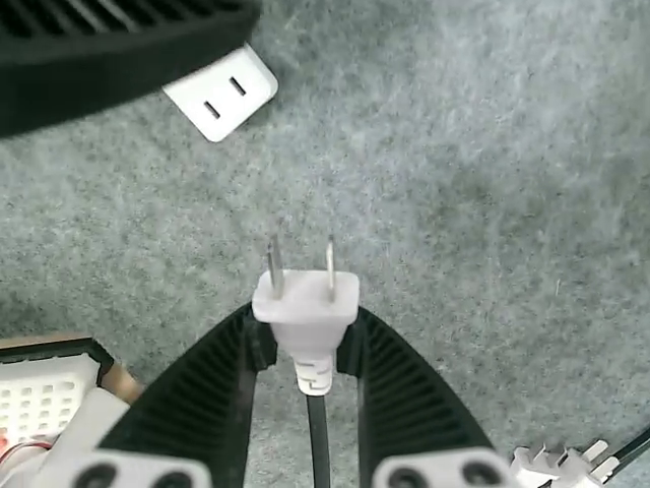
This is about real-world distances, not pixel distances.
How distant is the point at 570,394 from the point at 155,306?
0.703ft

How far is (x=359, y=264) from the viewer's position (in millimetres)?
208

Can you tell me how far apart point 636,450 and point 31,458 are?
12.85 inches

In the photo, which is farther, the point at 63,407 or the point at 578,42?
the point at 63,407

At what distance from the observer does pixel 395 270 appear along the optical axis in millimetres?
209

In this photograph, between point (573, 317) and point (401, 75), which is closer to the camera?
point (401, 75)

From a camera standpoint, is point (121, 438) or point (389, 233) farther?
point (389, 233)

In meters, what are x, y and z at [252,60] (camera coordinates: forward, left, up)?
(0.161, 0.024, 0.063)

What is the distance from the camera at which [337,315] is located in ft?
0.387

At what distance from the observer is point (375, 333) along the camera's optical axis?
11.7cm

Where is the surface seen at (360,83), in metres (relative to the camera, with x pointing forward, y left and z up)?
(0.174, -0.015, 0.059)

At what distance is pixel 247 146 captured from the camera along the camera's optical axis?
186 millimetres

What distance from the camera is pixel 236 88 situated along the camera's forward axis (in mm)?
166

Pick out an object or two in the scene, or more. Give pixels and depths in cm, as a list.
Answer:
- white two-prong plug (305, 295): 12.1 cm
- white outlet socket (218, 97): 16.8 cm

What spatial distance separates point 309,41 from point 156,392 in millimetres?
132

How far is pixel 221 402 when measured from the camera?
9.3 cm

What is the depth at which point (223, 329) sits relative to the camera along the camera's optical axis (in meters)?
0.115

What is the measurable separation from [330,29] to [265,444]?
8.38 inches
